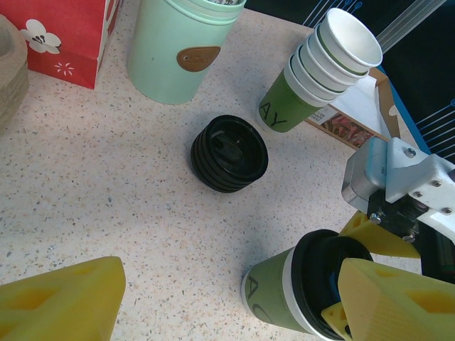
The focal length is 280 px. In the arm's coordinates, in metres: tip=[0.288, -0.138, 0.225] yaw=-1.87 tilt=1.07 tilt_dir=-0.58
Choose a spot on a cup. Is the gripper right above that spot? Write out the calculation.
Cup: pixel (288, 103)
Spot straight below the gripper: (127, 308)
Offset right in the picture: about 0.155 m
Offset up in the picture: about 0.259 m
Picture right, in the arm's axes = (cos(yaw), sin(yaw)) = (cos(-1.87), sin(-1.87)) = (-0.295, -0.956)
Picture up, in the arm's axes = (-sin(yaw), cos(yaw)) = (0.956, -0.295)
Move = offset right * picture right + offset up * picture up = 0.155 * (-0.295, -0.956) + 0.259 * (0.956, -0.295) = (0.202, -0.225) m
Target = tip + move = (0.288, -0.138) + (0.202, -0.225) = (0.490, -0.363) m
Distance to move = sqrt(0.202^2 + (-0.225)^2) = 0.302 m
Lined up (within 0.02 m)? 0.302 >= 0.02, so no
